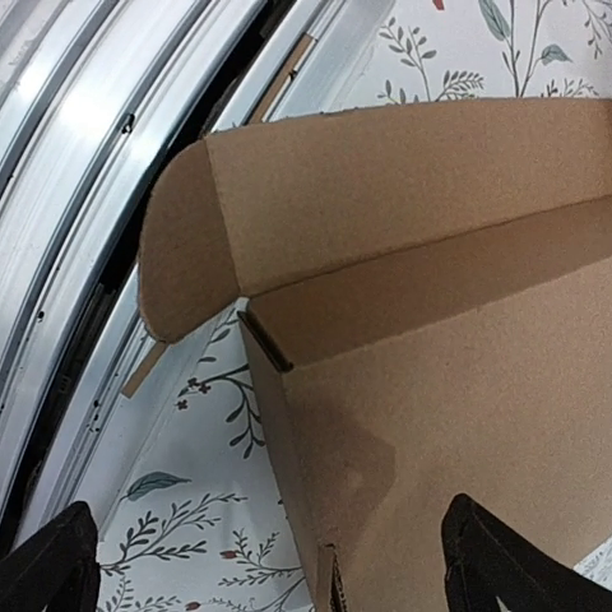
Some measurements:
how far is the cardboard @ (399,411) in front of gripper along the direction its pointing
(in inches) Leave out the unit.
0.9
How far sideways must you move the gripper to be aligned with the cardboard @ (399,411) (inches)?
1.3 right
